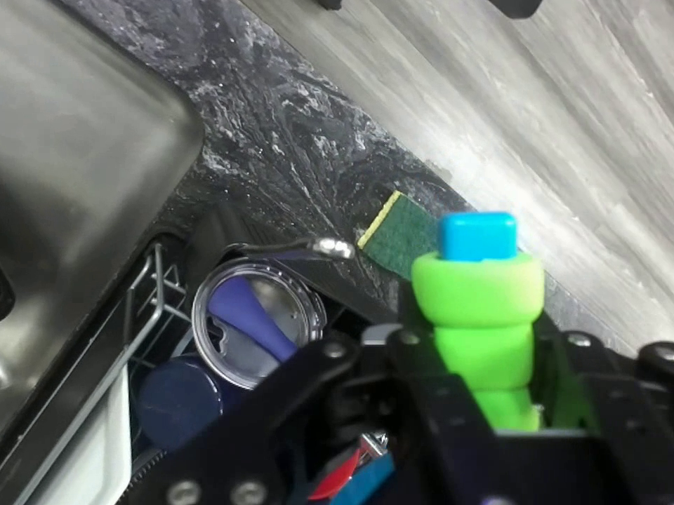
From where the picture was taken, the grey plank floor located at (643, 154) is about 1.889 metres away.
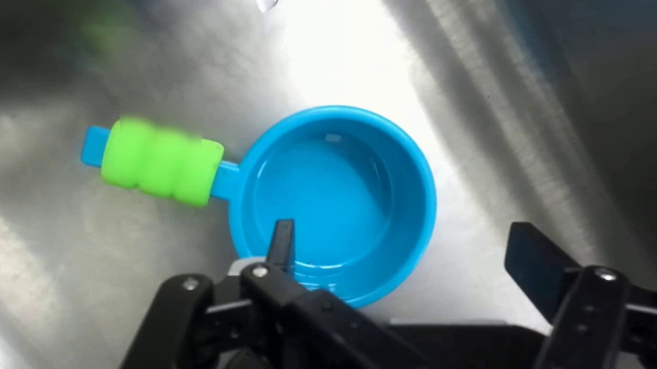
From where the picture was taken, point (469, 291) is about 0.279 metres away.
